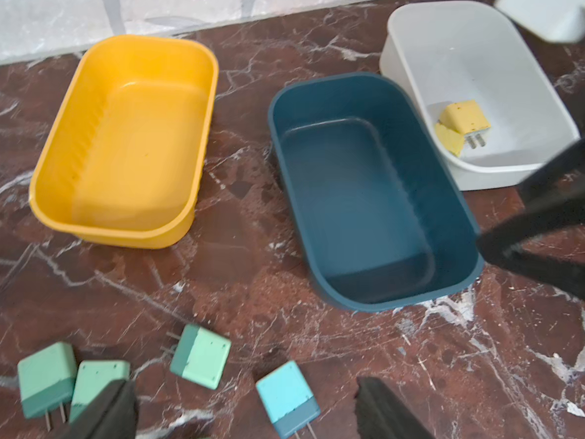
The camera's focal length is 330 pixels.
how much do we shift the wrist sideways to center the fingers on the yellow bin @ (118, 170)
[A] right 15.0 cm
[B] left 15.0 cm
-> B
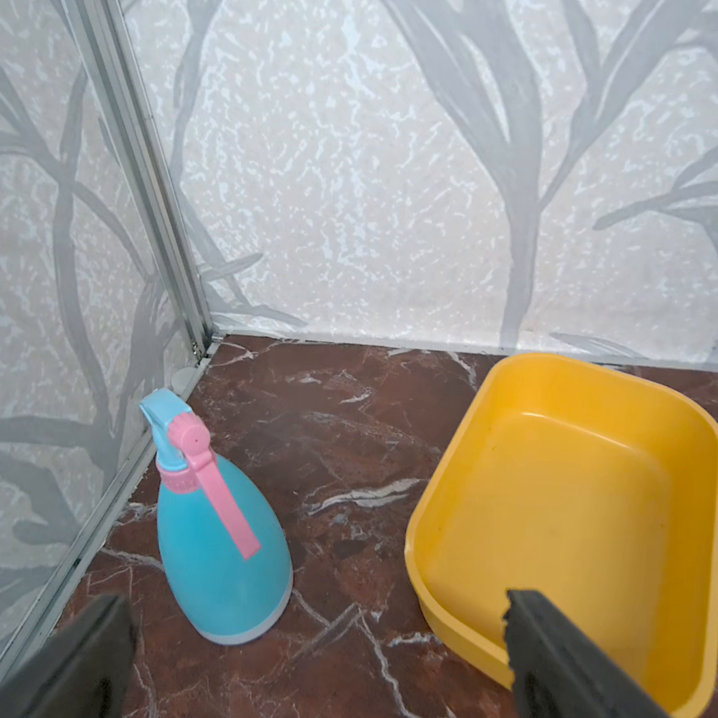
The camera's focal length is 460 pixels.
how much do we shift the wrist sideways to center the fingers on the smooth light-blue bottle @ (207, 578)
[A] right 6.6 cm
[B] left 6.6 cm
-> B
